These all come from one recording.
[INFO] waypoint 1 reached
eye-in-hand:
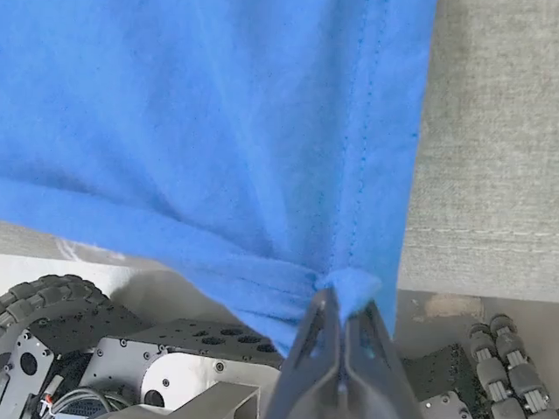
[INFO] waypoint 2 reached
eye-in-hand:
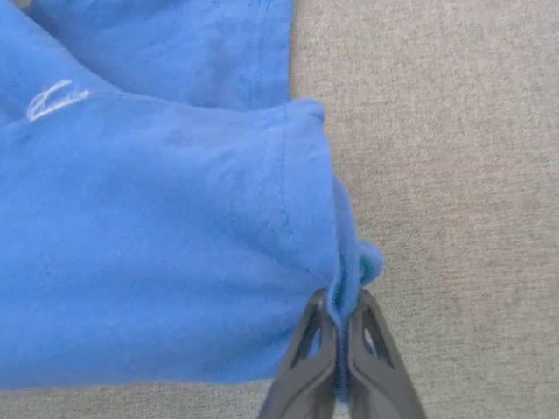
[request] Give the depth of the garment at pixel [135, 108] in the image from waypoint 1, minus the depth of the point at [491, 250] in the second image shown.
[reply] -25 millimeters
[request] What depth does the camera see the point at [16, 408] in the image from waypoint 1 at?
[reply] 474 millimeters
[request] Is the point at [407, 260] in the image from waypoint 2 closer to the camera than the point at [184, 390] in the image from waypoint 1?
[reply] yep
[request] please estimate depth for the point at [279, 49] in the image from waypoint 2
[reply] 209 millimeters
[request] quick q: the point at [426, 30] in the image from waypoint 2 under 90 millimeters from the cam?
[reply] nope
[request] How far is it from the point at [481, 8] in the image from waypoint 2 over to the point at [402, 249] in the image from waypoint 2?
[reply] 133 millimeters
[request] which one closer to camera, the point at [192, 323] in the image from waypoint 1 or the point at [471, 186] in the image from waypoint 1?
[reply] the point at [471, 186] in the image from waypoint 1
